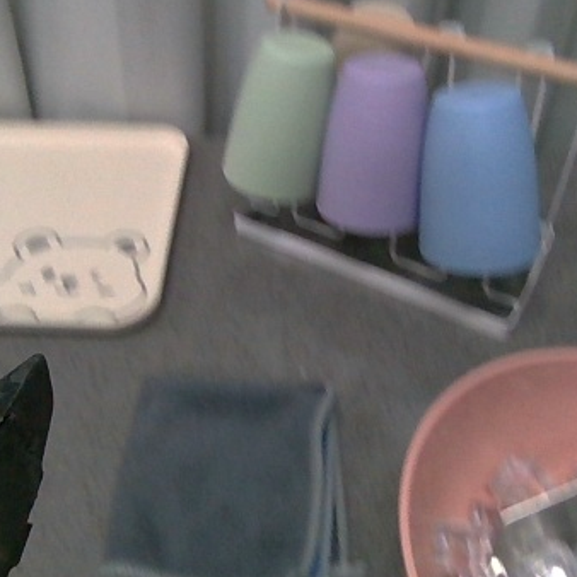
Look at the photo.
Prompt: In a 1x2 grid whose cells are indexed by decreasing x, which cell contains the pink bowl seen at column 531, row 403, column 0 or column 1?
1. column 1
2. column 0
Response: 2

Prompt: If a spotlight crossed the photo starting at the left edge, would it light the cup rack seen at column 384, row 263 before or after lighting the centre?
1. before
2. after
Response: 2

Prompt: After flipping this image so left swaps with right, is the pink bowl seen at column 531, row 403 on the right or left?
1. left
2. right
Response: 1

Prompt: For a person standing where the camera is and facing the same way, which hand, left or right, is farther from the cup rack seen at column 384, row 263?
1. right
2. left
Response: 2

